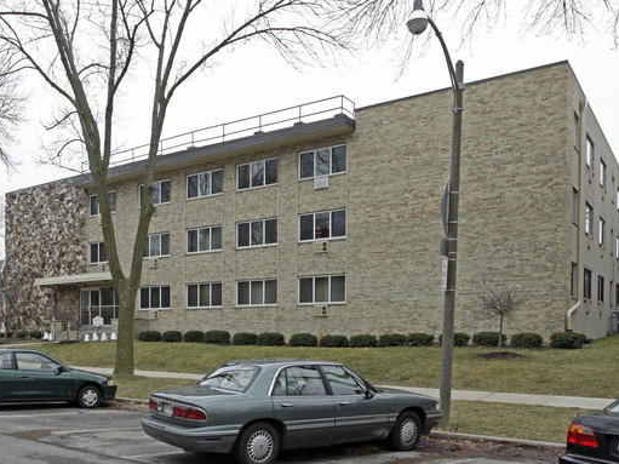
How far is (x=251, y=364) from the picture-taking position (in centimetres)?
883

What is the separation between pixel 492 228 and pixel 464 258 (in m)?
1.51

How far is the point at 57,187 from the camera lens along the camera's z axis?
134 feet

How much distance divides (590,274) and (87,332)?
25799 mm

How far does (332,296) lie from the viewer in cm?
2715

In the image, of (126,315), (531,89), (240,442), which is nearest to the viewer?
(240,442)

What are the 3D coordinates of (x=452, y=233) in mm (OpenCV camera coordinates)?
(2477, 21, 11130)

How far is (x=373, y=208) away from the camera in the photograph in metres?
26.0

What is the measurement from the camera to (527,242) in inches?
876

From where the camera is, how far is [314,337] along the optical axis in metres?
26.2

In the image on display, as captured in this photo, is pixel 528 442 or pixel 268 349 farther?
pixel 268 349

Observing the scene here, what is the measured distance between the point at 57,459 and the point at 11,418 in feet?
15.1

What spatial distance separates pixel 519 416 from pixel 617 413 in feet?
18.6

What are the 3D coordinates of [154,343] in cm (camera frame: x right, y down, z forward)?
(-692, 498, 2888)

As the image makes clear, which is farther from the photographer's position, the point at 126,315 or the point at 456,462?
the point at 126,315

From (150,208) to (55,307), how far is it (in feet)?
79.2

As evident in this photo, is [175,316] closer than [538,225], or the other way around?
[538,225]

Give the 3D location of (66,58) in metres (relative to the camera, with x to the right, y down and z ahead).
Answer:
(-7.58, -5.39, 20.17)

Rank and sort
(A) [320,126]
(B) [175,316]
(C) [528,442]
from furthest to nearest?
(B) [175,316]
(A) [320,126]
(C) [528,442]

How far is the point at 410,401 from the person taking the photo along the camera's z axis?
9456mm

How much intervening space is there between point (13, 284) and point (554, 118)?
35.9 metres

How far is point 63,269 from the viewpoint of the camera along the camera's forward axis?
40.2 meters

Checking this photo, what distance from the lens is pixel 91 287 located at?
3856 cm
